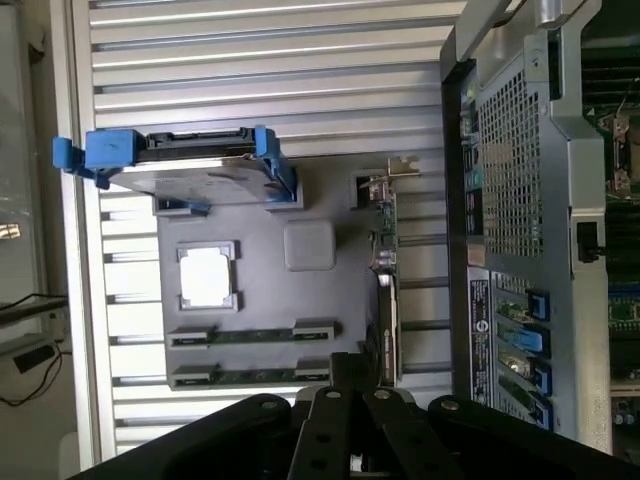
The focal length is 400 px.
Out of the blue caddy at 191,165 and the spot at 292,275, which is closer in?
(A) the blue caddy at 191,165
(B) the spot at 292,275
A

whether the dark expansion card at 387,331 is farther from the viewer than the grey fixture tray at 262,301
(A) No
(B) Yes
A

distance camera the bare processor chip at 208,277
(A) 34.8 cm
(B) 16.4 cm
A

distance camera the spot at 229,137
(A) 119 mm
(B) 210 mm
B

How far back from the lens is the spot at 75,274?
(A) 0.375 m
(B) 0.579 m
A

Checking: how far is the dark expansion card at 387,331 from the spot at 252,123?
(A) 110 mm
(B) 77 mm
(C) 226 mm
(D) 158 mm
C

